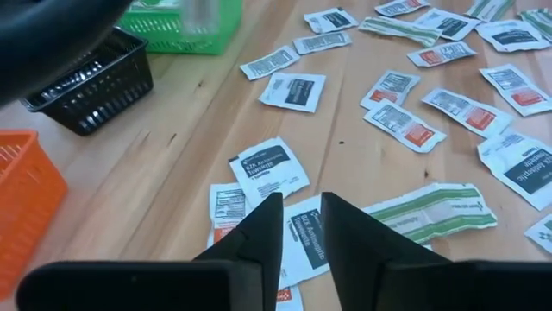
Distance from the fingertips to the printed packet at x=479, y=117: 20.8 cm.
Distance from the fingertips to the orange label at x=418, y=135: 16.4 cm.
